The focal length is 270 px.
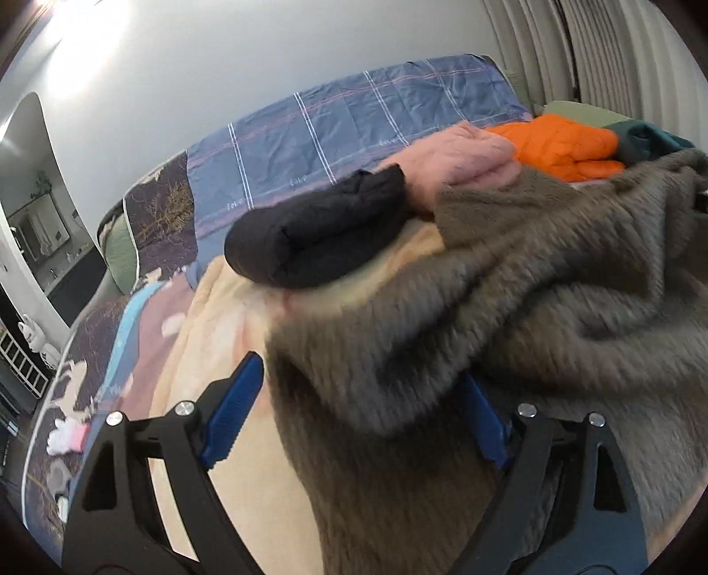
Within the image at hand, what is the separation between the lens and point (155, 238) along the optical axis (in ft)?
3.269

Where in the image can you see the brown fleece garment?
(508,309)

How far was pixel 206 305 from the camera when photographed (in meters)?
0.522

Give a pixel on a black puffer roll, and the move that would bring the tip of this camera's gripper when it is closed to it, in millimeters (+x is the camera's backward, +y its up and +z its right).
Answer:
(319, 234), offset (-185, 91, -41)

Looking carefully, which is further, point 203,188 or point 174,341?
point 203,188

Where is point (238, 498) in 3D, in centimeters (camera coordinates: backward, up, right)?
(-16.7, -18.9, -10.1)

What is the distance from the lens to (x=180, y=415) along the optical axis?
6.3cm

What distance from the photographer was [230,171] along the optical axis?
94.6 centimetres

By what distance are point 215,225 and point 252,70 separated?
0.777 m

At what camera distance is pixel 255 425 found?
8.94 inches

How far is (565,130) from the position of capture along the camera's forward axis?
0.351m

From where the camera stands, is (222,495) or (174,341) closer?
(222,495)

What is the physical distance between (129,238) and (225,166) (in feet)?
2.087

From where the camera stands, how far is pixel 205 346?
38.2 centimetres

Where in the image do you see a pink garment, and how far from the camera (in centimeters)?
(460, 163), 36.0 centimeters

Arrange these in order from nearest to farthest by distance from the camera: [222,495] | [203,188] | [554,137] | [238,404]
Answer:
[238,404] < [222,495] < [554,137] < [203,188]

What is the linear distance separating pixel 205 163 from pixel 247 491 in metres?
1.157

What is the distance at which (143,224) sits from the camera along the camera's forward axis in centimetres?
98.7

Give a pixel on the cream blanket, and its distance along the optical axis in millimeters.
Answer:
(212, 335), 398 millimeters

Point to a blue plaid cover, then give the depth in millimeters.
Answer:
(354, 124), 949 millimeters

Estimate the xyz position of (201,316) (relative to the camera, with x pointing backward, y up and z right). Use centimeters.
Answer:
(-48.9, -6.7, -30.9)

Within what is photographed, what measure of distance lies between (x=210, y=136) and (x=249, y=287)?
912mm
